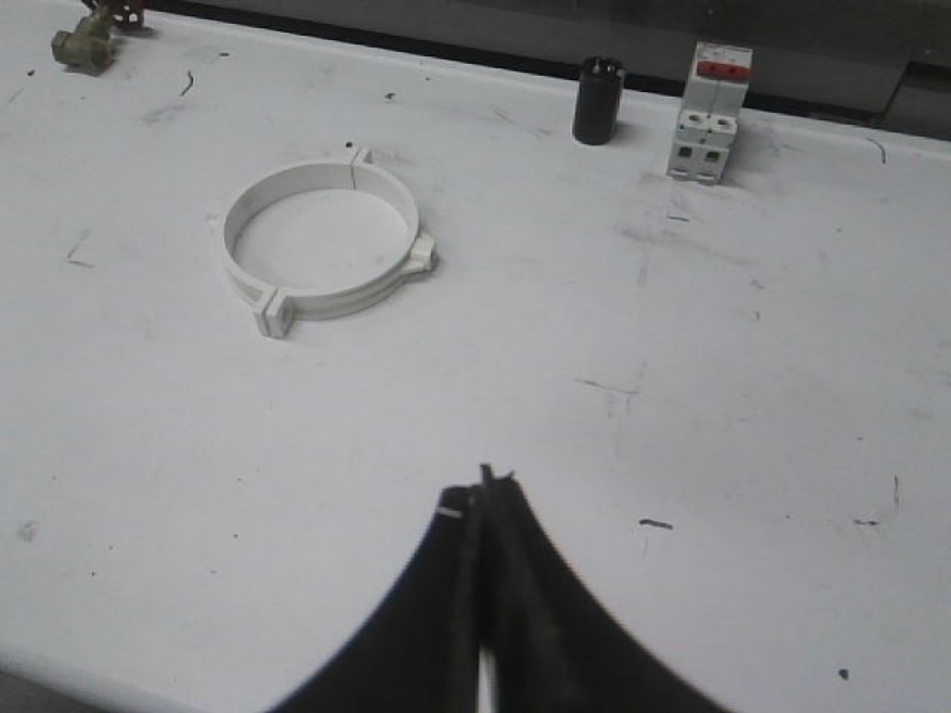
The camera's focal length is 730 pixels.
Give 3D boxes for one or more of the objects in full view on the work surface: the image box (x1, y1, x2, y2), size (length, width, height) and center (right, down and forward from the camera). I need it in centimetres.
1. white plastic ring: [217, 149, 435, 339]; [12.3, 12.2, 1.9]; [-9.3, -7.5, 44.9] cm

